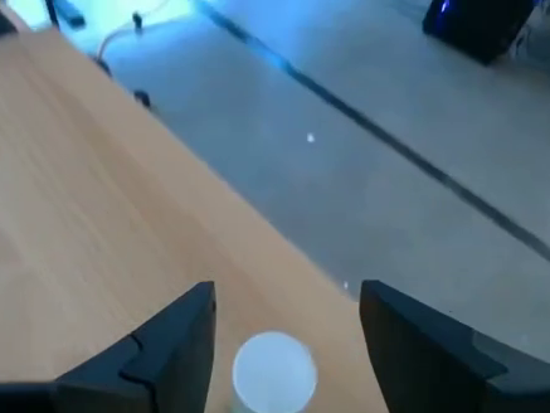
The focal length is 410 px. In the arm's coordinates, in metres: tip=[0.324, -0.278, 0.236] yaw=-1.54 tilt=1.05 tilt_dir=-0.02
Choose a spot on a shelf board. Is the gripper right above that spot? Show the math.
Shelf board: pixel (34, 189)
Spot straight below the gripper: (281, 341)
Offset right in the image ≈ -0.131 m
Offset up in the image ≈ 0.109 m
Image right, in the arm's axes = (cos(yaw), sin(yaw)) = (cos(-1.54), sin(-1.54)) = (0.031, -1.000)
Image up, in the arm's axes = (-sin(yaw), cos(yaw)) = (1.000, 0.031)
Move = offset right × image right + offset up × image up = -0.131 × (0.031, -1.000) + 0.109 × (1.000, 0.031) = (0.105, 0.134) m
Target = tip + move = (0.324, -0.278) + (0.105, 0.134) = (0.429, -0.144) m
Distance to move = √(0.105² + 0.134²) = 0.170 m
Lined up (within 0.02 m)? 0.170 ≥ 0.02, so no
